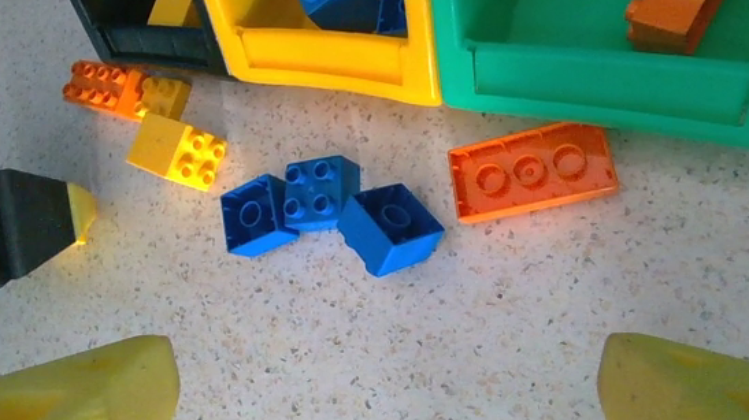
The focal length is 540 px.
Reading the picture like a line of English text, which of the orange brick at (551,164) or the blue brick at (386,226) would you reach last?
the orange brick
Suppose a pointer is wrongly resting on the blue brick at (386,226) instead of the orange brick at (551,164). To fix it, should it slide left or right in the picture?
right
